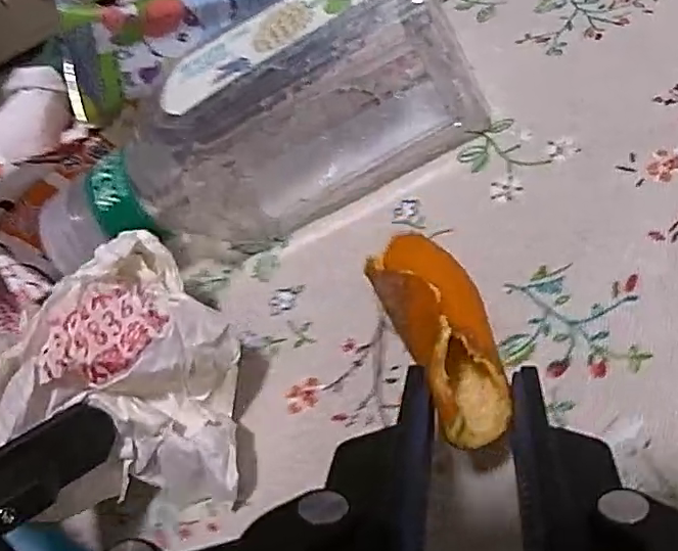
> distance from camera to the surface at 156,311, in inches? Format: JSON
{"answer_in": 6.2}
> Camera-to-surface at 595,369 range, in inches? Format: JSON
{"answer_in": 5.3}
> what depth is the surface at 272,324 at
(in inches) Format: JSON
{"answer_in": 7.6}
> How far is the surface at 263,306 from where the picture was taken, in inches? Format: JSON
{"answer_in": 7.8}
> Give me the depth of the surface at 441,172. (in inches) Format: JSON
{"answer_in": 7.5}
